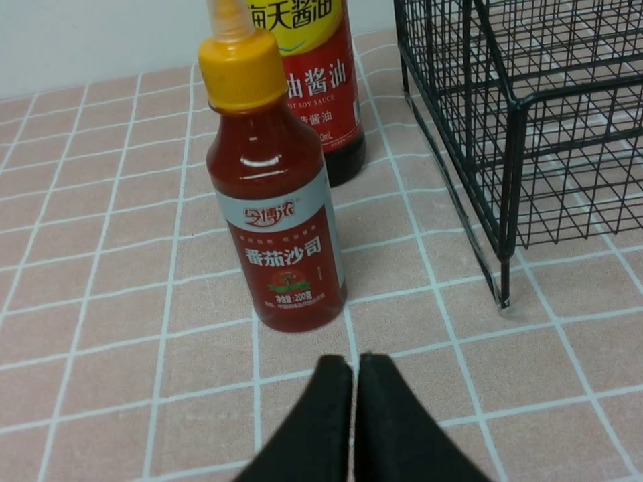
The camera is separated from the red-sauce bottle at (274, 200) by two hundred fifty-one millimetres.
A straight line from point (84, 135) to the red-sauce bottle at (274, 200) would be three hundred five millimetres long.
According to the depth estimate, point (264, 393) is two hundred eighty-one millimetres from the camera.
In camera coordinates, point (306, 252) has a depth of two hundred seventy-five millimetres.
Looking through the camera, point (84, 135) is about four hundred ninety-five millimetres away.
